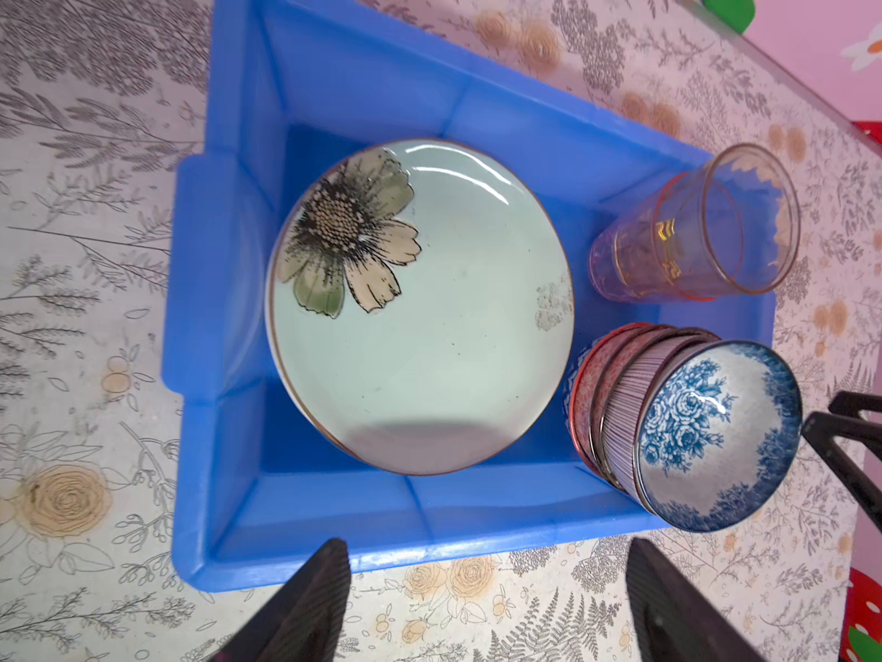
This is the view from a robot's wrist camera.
L/R of the plastic bin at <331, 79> w.r.t. gripper ... left
the plastic bin vert. offset from the tool axis, wrist cam ... 119 millimetres up
the plate at <423, 302> vertical alignment error from the tool axis, hand camera ... 1 millimetre up
the plate at <423, 302> distance along gripper axis ... 176 millimetres
the plate at <423, 302> side relative to gripper (left/right) ... left
the plastic bin approach depth from the fingertips ... 176 millimetres
